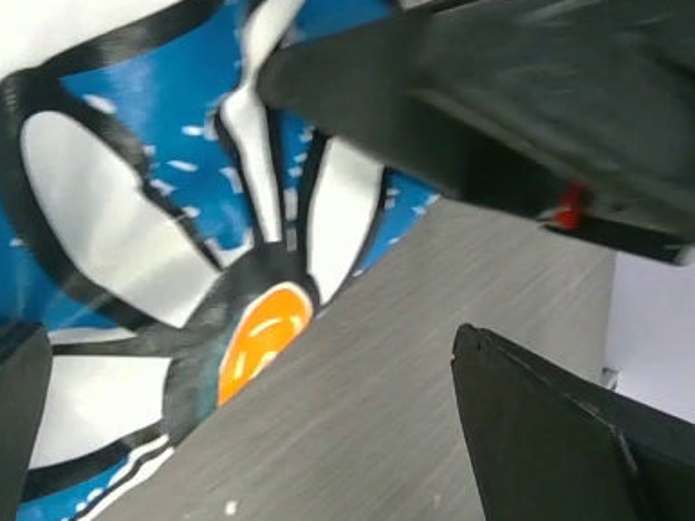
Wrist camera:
**I want to know how far the spot at pixel (x=484, y=363) is from the camera. Round it. Use a full sentence.**
In camera coordinates, the spot at pixel (x=484, y=363) has a depth of 13 centimeters.

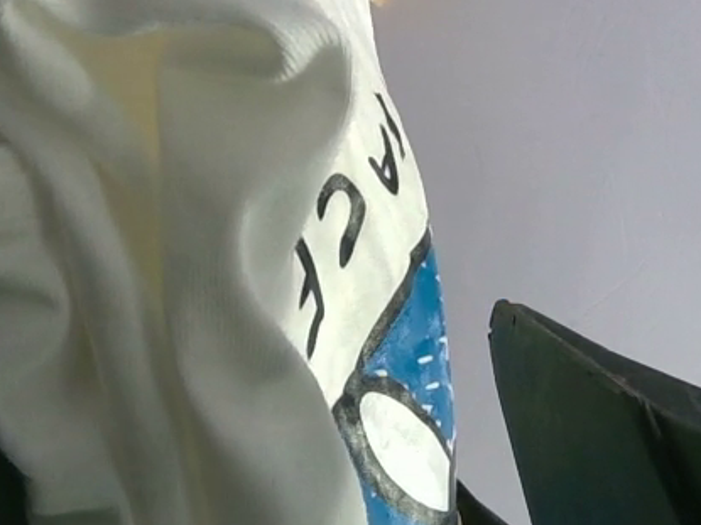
**I want to know how far the spot at pixel (x=686, y=124) is from the camera. Round it. Use a full sentence.**
In camera coordinates, the spot at pixel (x=686, y=124) has a depth of 76 centimeters.

